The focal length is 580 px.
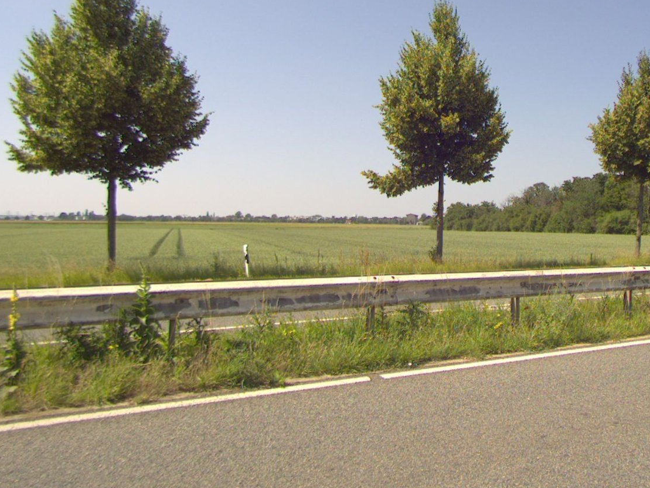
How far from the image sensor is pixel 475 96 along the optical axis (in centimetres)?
2196

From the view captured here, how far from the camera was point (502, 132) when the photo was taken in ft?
71.3

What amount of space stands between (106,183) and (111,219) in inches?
43.2

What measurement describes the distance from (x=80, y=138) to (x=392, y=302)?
44.6 ft

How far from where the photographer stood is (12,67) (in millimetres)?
18614

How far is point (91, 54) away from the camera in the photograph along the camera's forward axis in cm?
1716

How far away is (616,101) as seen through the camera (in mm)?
27180

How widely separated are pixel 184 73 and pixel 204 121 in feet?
6.41

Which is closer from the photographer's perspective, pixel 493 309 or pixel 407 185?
pixel 493 309

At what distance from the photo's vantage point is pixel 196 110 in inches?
827

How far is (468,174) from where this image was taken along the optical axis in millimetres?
22531

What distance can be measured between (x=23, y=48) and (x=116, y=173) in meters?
4.48

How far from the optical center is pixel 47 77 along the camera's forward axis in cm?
1704

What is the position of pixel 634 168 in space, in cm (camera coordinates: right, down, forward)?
(1617, -376, 2801)

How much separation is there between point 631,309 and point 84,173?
53.1 feet

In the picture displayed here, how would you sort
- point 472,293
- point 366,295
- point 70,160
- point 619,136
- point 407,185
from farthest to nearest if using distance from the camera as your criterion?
point 619,136 > point 407,185 > point 70,160 > point 472,293 > point 366,295

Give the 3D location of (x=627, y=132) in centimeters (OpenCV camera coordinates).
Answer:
(1513, -532, 2684)

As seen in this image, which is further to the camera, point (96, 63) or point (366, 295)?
point (96, 63)

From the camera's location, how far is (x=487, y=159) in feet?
79.3

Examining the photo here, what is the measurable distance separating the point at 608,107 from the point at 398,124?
1217 cm

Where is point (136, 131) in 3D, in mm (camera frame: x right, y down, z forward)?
(-5660, -3340, 18560)

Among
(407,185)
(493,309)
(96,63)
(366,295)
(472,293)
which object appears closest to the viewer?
(366,295)

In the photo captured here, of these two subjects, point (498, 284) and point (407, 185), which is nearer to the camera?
point (498, 284)
